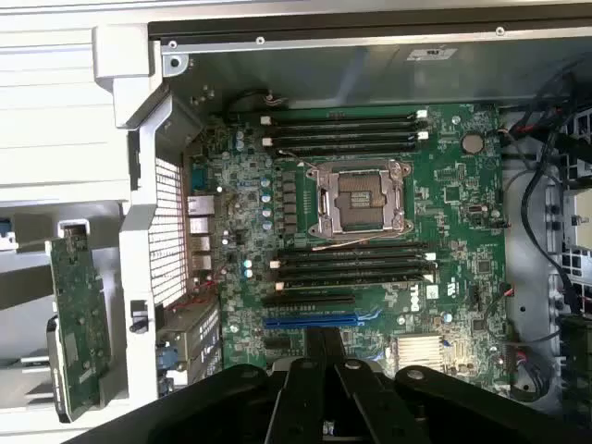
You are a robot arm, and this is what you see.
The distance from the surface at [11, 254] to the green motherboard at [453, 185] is 45cm.
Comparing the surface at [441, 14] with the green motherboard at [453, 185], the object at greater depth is the green motherboard at [453, 185].
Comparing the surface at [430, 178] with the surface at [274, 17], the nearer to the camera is the surface at [274, 17].
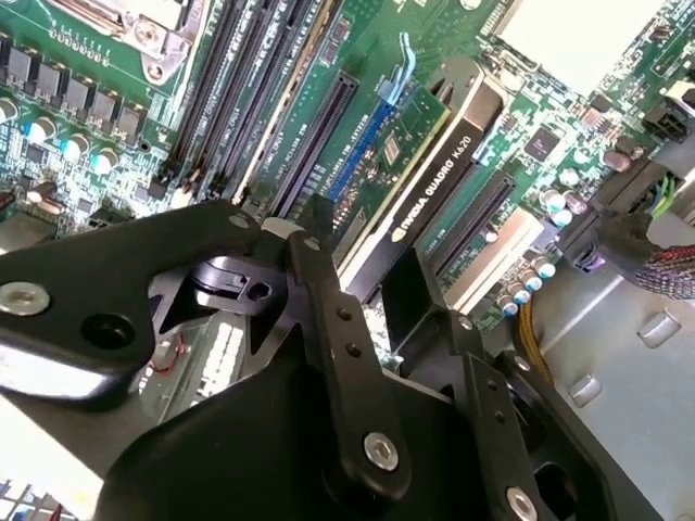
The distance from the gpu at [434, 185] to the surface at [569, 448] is 7cm.
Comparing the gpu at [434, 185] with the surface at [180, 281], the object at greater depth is the gpu at [434, 185].
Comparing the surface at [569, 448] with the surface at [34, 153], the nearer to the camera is the surface at [569, 448].
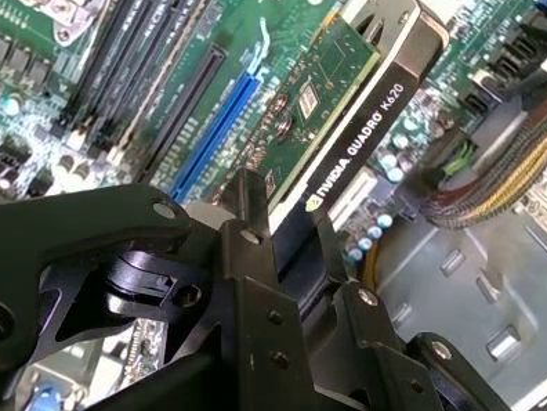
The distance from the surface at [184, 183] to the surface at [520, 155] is 17cm.
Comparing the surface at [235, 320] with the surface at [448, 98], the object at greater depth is the surface at [448, 98].
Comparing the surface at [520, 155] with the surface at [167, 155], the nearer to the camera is the surface at [520, 155].
